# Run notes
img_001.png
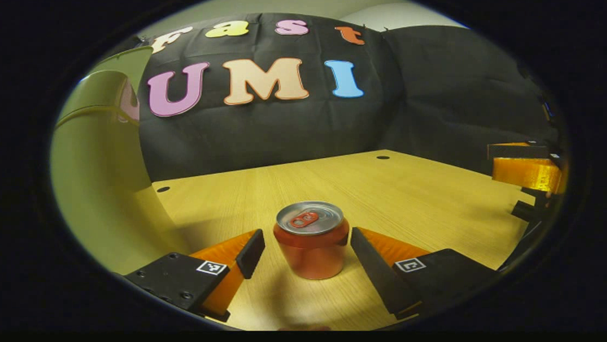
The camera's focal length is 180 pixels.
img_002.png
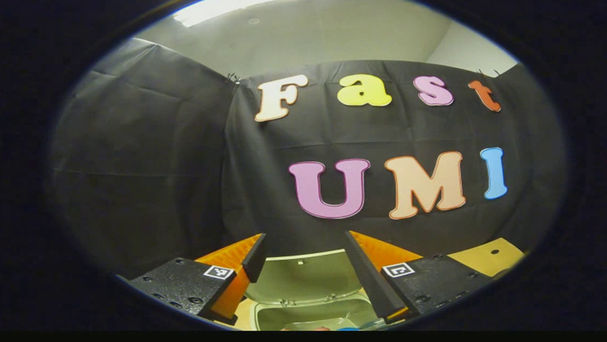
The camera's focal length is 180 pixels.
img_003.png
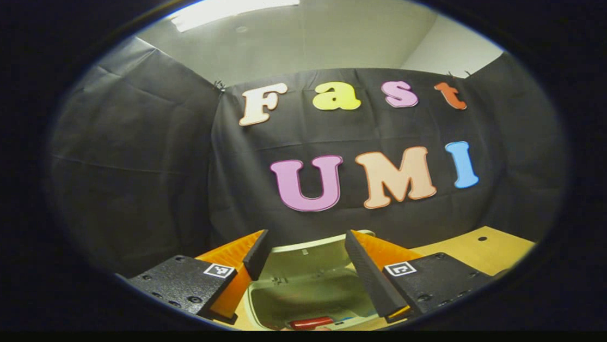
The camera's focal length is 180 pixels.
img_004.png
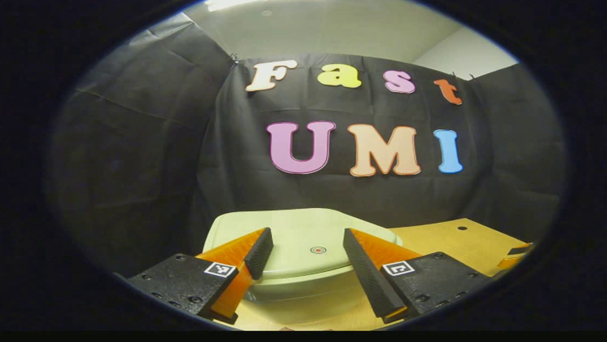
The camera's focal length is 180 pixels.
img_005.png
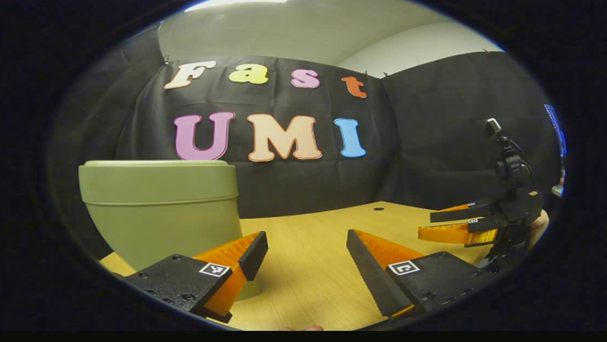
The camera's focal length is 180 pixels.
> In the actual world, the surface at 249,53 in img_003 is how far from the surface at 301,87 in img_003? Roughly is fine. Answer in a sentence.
The direct distance between the surface at 249,53 in img_003 and the surface at 301,87 in img_003 works out to 1538 millimetres.
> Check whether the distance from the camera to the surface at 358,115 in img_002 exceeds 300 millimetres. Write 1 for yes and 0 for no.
1
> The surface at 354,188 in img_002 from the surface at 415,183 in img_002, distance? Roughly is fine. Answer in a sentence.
The actual distance between the surface at 354,188 in img_002 and the surface at 415,183 in img_002 is close to 239 millimetres.
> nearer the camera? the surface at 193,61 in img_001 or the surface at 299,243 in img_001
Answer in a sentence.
Weighing the surface at 193,61 in img_001 against the surface at 299,243 in img_001 for camera distance, the nearer is the surface at 299,243 in img_001.
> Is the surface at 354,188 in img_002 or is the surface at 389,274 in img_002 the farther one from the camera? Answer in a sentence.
Of the surface at 354,188 in img_002 and the surface at 389,274 in img_002, the one farther from the camera is the surface at 354,188 in img_002.
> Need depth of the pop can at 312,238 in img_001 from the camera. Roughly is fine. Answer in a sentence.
From where the picture was taken, the pop can at 312,238 in img_001 is about 124 millimetres away.
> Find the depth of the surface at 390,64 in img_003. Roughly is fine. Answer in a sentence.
Measured from the camera, the surface at 390,64 in img_003 is 1997 millimetres away.
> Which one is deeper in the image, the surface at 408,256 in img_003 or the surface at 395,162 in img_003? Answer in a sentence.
Between the surface at 408,256 in img_003 and the surface at 395,162 in img_003, the one that lies farther from the camera is the surface at 395,162 in img_003.
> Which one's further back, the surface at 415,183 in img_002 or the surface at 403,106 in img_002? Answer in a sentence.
Depth comparison of the surface at 415,183 in img_002 and the surface at 403,106 in img_002: the farther is the surface at 403,106 in img_002.
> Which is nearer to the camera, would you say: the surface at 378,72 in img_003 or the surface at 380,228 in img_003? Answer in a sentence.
In the depth comparison of the surface at 378,72 in img_003 and the surface at 380,228 in img_003, the closer one is the surface at 380,228 in img_003.
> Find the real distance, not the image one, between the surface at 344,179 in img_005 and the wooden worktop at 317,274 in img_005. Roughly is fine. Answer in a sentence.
The estimated distance from the wooden worktop at 317,274 in img_005 to the surface at 344,179 in img_005 is 637 millimetres.
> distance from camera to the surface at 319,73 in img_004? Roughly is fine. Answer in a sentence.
Measured from the camera, the surface at 319,73 in img_004 is 895 millimetres away.
